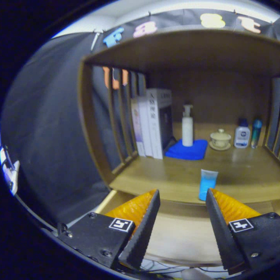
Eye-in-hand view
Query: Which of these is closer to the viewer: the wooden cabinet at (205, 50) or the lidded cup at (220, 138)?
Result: wooden cabinet
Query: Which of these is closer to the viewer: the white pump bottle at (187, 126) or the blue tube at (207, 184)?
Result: blue tube
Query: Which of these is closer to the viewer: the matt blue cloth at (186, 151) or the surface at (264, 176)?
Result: surface at (264, 176)
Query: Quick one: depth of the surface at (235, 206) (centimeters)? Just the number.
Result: 7.1
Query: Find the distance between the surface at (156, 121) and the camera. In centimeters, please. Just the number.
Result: 38.4
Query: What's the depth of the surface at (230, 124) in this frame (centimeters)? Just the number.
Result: 39.7
